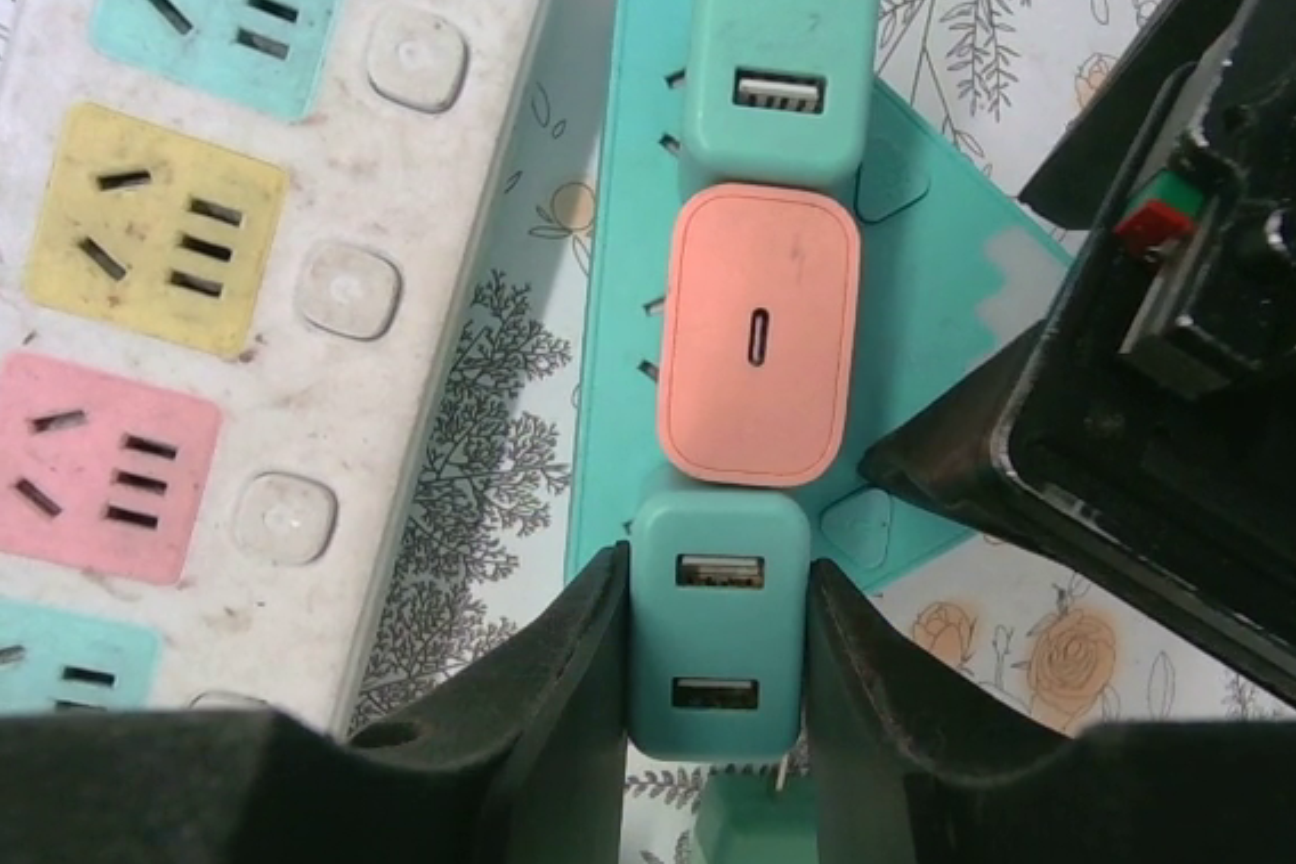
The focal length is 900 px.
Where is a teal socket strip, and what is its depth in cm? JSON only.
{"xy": [948, 240], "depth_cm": 17.0}
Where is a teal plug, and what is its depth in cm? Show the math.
Pixel: (786, 1)
Opposite edges: (693, 46), (872, 62)
Span in pixels = √((872 - 693)² + (62 - 46)²) = 180 px
Real span ≈ 2.4 cm
Depth = focal length × real span / span in pixels = 900 × 2.4 / 180 = 12.0 cm
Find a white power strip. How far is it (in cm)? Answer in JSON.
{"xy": [320, 381], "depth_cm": 15.8}
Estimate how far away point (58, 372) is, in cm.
14.8
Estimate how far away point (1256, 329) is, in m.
0.084
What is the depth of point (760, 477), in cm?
13.1
